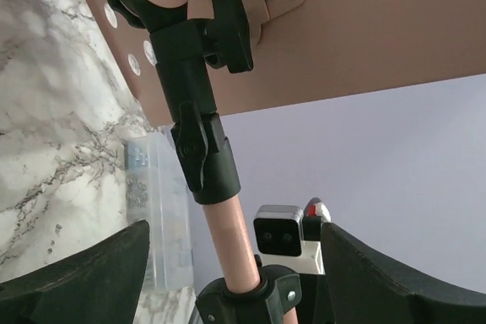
From the fingertips, the distance to the black clamp seen at [252, 314] comes to 5 centimeters.
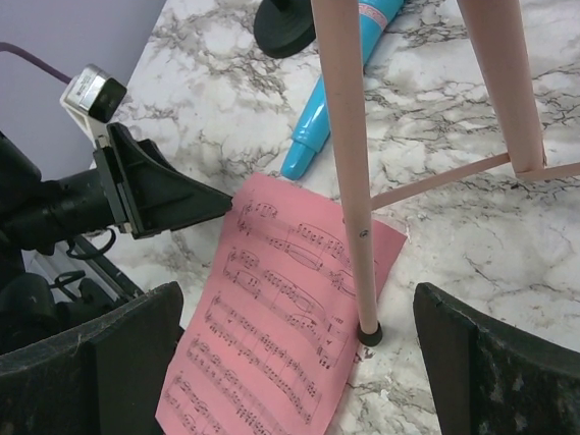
From the fingertips, the distance to the small black round-based post seen at [283, 28] comes to 40 centimeters.
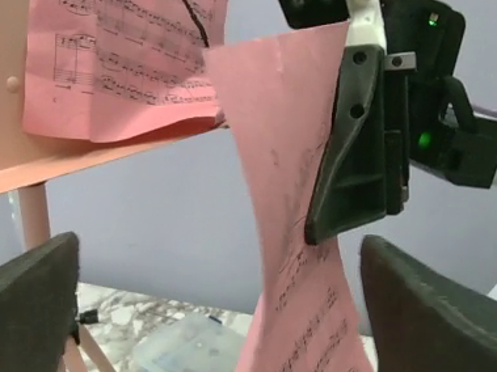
From the fingertips, the distance to the page seen at [113, 64] comes to 24 centimeters.
